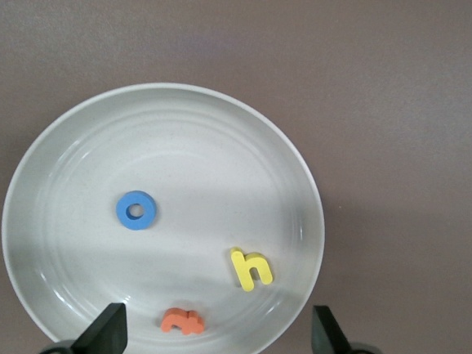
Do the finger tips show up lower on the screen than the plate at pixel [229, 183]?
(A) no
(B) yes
(B) yes
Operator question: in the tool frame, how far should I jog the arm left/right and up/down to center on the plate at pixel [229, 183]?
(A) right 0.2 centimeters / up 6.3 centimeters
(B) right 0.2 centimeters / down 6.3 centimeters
(A) right 0.2 centimeters / up 6.3 centimeters
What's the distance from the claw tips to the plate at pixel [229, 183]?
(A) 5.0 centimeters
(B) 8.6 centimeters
(B) 8.6 centimeters
